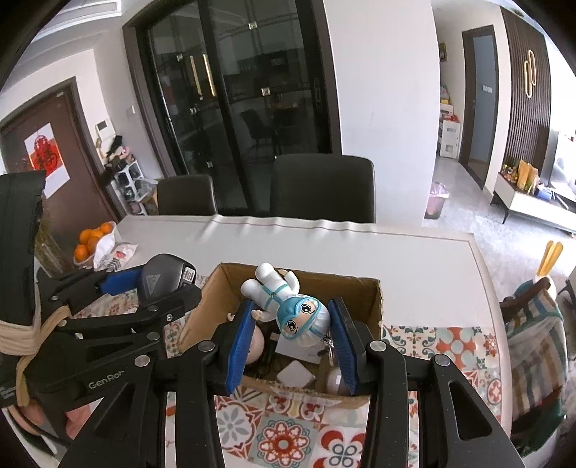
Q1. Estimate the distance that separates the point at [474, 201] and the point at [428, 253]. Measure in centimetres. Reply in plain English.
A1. Roughly 217.0cm.

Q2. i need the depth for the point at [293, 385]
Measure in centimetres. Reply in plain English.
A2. I'd say 28.6cm.

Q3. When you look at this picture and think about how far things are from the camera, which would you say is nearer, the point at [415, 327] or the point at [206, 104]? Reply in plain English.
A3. It's the point at [415, 327].

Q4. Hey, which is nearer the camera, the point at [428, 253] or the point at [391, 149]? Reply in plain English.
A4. That's the point at [428, 253].

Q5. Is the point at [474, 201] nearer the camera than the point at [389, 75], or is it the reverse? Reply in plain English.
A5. The point at [389, 75] is nearer the lens.

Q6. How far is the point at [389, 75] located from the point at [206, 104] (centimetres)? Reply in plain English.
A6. Just about 128.6cm.

